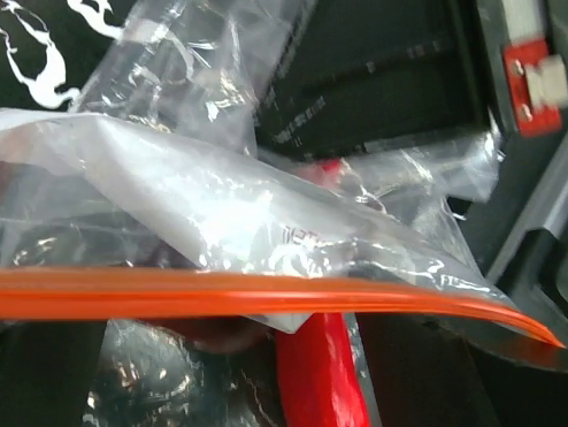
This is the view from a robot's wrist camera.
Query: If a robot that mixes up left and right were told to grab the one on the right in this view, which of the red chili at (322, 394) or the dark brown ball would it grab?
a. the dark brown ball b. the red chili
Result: a
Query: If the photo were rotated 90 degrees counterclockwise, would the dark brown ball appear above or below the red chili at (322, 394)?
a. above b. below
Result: b
